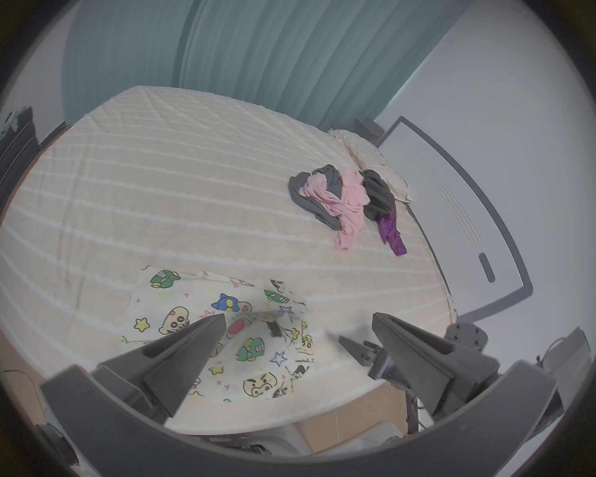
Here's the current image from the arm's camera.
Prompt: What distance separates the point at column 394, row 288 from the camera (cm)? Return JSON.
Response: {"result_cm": 48.9}

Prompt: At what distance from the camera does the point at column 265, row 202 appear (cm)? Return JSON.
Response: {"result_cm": 43.8}

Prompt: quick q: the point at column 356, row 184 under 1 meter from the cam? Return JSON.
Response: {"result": true}

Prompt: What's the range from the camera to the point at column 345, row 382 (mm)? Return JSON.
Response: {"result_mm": 267}

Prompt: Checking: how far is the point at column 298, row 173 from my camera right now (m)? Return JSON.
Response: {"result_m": 0.557}

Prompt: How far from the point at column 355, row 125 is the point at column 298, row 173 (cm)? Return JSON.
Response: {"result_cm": 137.4}

